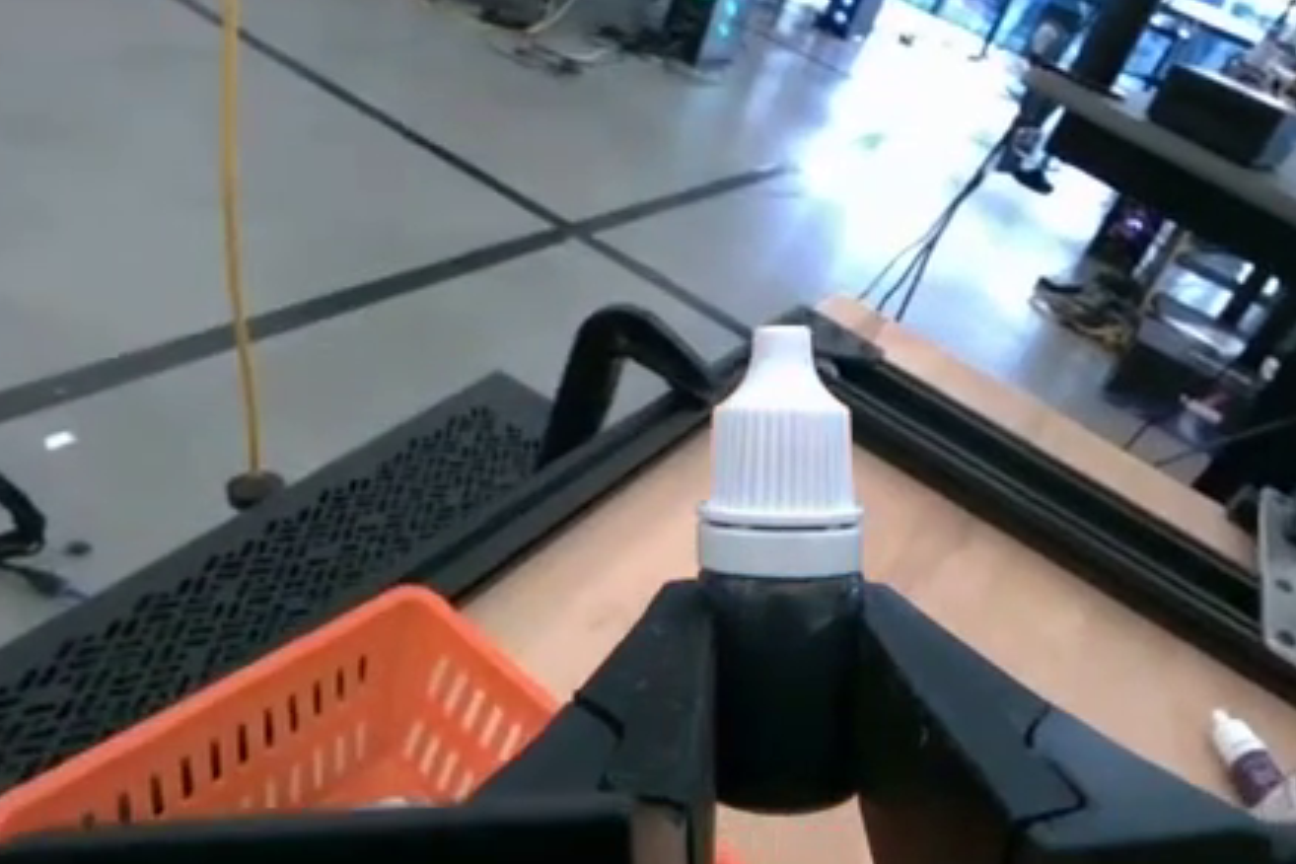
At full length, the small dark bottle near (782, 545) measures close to 48 mm.
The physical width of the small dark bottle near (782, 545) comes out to 16 mm.
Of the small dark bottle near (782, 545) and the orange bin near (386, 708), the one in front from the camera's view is the small dark bottle.
